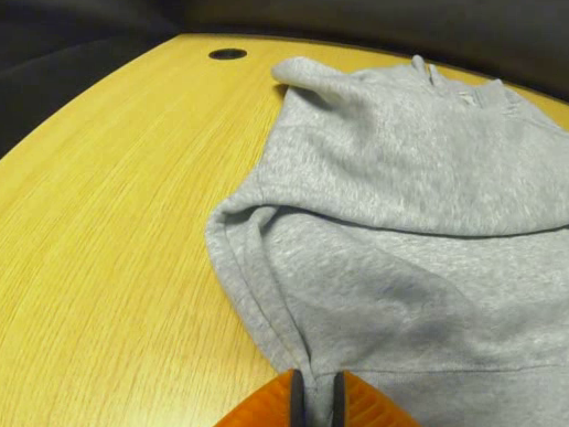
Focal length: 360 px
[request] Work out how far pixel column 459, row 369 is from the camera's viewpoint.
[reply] 13.2 cm
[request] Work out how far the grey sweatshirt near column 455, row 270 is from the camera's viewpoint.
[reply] 17.6 cm
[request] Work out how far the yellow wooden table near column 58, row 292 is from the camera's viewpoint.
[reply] 16.5 cm
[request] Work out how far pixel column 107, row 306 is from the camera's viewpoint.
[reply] 16.3 cm
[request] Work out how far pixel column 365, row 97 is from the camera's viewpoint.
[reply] 23.6 cm
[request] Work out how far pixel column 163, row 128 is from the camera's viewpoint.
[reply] 28.8 cm
